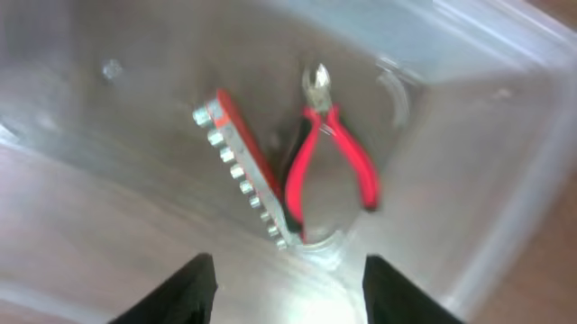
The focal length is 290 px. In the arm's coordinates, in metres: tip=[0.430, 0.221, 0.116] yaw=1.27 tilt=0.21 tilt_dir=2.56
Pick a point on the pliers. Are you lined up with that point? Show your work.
Pliers: at (321, 112)
Going straight down, the gripper lands at: (277, 171)
Offset right in the image ~ 0.032 m
Offset up in the image ~ 0.042 m
Image right, in the arm's axes = (cos(yaw), sin(yaw)) = (cos(1.27), sin(1.27)) = (0.296, 0.955)
Image up, in the arm's axes = (-sin(yaw), cos(yaw)) = (-0.955, 0.296)
Move = offset right * image right + offset up * image up = 0.032 * (0.296, 0.955) + 0.042 * (-0.955, 0.296) = (-0.031, 0.043) m
New position = tip + move = (0.430, 0.221) + (-0.031, 0.043) = (0.399, 0.264) m
Length of the move = sqrt((-0.031)**2 + 0.043**2) = 0.053 m
Lined up (within 0.02 m)? 0.053 >= 0.02, so no
